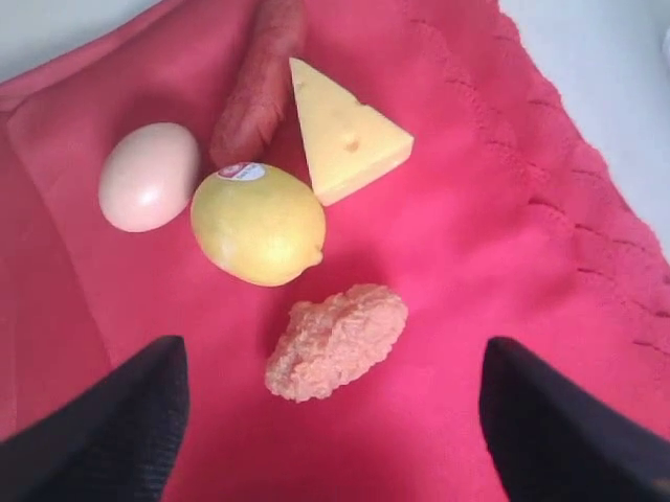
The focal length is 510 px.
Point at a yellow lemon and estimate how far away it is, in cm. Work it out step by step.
Position in the image: (257, 219)
Edge pixels: (192, 224), (325, 224)
Size in the image = 325 - 192 = 133 px
Actual size ~ 5.8 cm
Distance = focal length * actual size / size in the image = 510 * 5.8 / 133 = 22.2 cm
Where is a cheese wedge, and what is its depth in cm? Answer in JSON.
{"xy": [354, 145], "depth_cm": 22.8}
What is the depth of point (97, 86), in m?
0.284
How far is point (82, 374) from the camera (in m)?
0.262
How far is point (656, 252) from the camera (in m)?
0.214
